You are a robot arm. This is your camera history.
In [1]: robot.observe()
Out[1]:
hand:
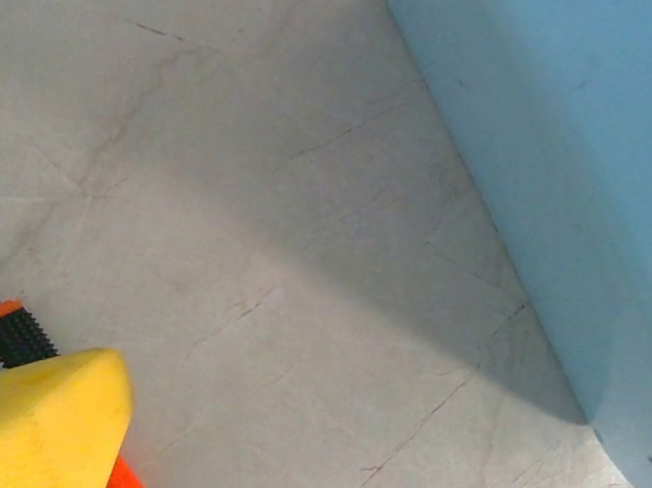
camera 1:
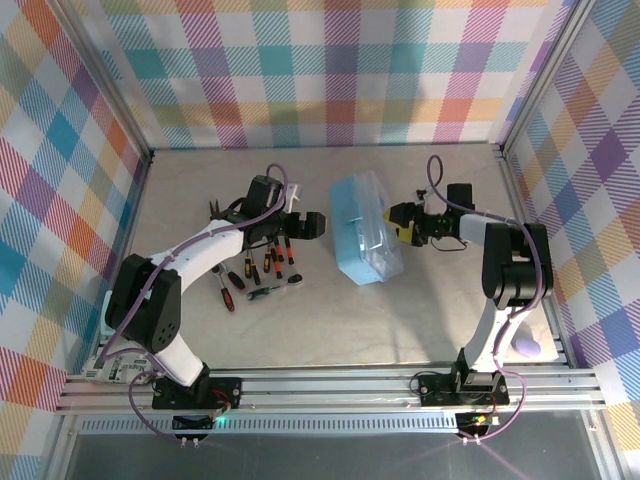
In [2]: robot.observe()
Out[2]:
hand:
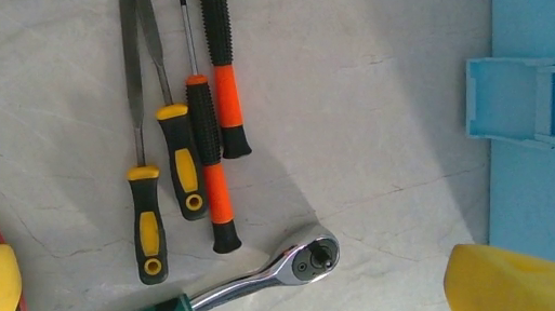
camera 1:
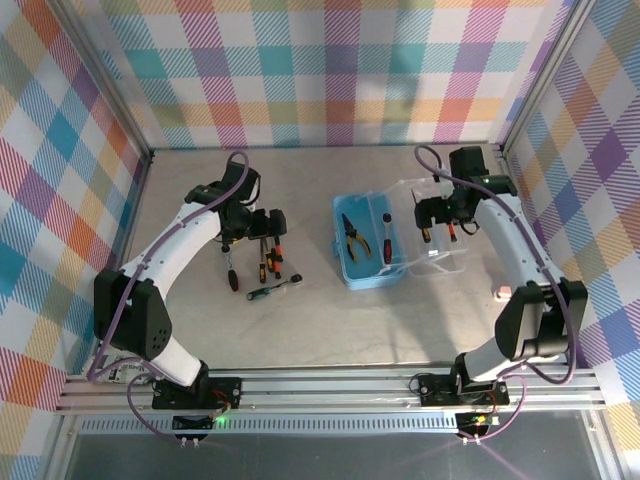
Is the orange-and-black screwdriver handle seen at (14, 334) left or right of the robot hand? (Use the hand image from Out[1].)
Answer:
left
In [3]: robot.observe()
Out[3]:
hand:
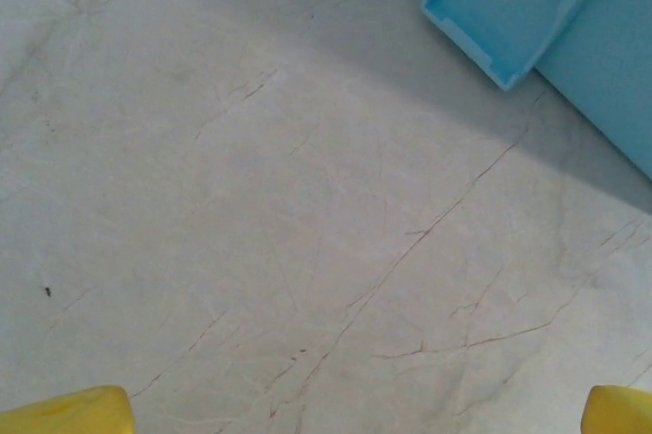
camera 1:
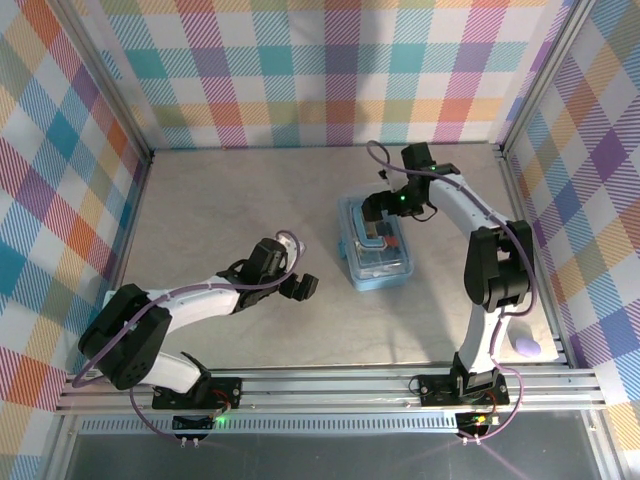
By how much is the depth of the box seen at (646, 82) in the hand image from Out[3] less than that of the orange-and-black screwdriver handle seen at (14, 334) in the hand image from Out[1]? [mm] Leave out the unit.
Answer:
35
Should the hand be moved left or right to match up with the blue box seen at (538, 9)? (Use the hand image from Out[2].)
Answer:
right
